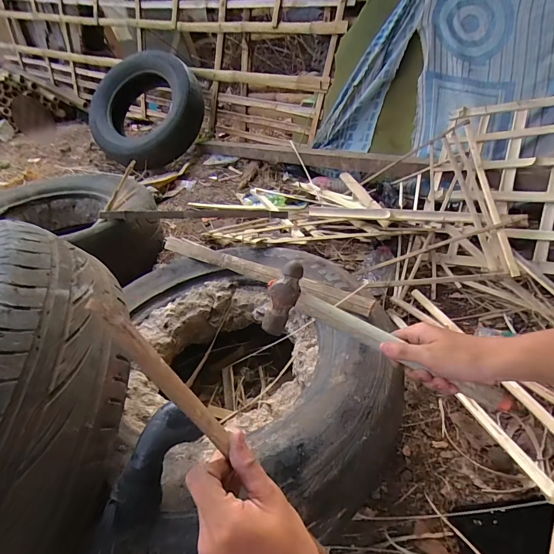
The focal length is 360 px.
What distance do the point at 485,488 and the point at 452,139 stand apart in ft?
3.193

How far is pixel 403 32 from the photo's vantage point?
1437mm

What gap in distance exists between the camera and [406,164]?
3.963ft

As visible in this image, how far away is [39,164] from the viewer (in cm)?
214.2

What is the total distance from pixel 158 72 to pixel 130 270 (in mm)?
1399

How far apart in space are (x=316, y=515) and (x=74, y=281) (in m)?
0.397

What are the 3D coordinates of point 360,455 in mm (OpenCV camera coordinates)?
(99, 211, 424)

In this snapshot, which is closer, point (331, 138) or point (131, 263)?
point (131, 263)

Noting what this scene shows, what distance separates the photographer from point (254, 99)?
1903 millimetres

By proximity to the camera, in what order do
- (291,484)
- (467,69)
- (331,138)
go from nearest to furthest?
(291,484) → (467,69) → (331,138)

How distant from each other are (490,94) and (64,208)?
157.7cm

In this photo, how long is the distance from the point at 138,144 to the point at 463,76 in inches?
58.25

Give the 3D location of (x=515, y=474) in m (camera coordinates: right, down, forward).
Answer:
(0.364, 0.301, 0.548)

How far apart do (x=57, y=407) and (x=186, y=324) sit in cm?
34.2

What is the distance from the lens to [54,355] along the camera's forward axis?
1.212 feet

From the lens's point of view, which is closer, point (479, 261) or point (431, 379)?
point (431, 379)

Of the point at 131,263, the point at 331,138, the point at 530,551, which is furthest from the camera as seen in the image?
the point at 331,138

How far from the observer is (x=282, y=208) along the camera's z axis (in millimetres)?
1391

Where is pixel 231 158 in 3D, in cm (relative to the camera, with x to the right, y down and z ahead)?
(-23.3, -60.9, 185.3)

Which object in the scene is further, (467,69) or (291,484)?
(467,69)

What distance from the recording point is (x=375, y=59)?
54.99 inches

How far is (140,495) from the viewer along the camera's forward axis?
35.6 cm

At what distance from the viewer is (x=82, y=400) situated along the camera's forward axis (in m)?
0.378
